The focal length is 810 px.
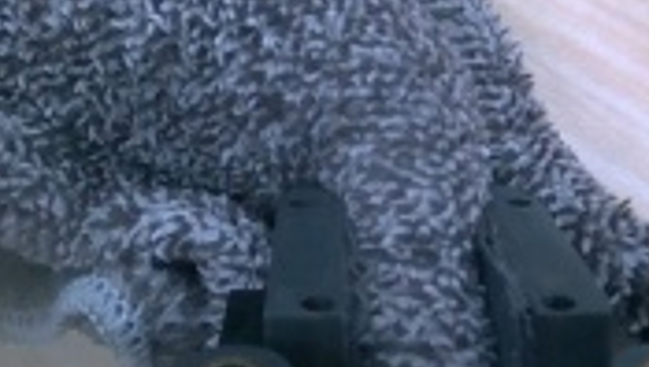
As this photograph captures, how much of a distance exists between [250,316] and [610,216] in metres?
0.047

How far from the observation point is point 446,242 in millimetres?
91

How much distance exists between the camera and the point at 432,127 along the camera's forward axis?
0.098 m

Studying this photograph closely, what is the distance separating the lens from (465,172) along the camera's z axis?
9.6 centimetres

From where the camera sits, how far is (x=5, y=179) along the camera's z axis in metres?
0.089

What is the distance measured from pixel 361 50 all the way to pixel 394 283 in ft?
0.096

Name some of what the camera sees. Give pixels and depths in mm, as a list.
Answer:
- grey towel [161,90]: 94 mm

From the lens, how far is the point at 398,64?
0.326 feet

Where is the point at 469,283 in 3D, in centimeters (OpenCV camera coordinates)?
(1.6, 1.1, 8.8)

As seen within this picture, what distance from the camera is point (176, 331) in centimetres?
9.4

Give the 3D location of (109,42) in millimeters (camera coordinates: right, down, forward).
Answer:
(-24, -16, 91)

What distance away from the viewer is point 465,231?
0.092 m

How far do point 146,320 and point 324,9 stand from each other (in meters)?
0.043

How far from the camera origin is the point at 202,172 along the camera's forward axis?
0.098 meters
